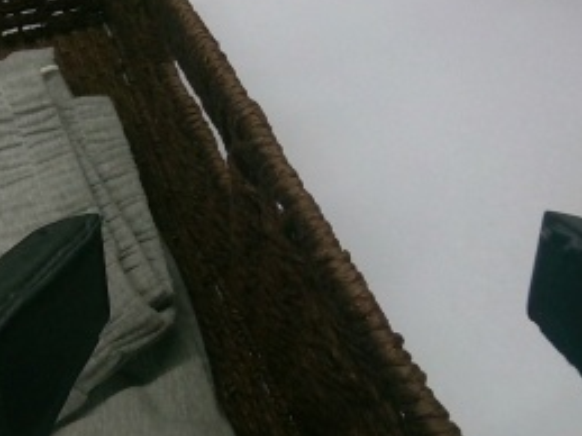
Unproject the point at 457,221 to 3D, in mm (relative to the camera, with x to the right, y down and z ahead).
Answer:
(89, 2, 264)

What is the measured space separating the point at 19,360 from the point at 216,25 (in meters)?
0.32

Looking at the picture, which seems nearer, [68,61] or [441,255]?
[441,255]

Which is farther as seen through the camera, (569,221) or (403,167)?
(403,167)

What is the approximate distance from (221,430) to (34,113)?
15.8cm

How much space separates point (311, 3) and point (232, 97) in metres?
0.27

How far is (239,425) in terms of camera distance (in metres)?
0.20

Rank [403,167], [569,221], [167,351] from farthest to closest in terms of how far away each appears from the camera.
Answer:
[403,167] > [167,351] > [569,221]

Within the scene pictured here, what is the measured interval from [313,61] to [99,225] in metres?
0.27

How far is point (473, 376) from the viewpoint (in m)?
0.22

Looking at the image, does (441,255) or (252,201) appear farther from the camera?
(441,255)

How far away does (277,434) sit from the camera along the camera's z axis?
0.20 meters

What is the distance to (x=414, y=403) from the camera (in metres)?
0.09

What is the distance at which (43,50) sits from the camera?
256 mm

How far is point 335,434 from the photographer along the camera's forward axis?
0.457ft

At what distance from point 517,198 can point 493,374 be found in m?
0.10

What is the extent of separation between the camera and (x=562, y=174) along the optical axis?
0.943 ft

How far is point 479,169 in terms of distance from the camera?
0.28 metres

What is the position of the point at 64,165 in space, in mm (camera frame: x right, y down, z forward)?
(-99, -23, 208)

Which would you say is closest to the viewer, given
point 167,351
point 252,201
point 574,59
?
point 252,201

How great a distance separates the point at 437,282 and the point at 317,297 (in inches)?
5.70

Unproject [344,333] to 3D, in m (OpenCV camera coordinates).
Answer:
(0.011, 0.025, 0.106)

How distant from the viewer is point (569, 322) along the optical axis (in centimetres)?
8.5
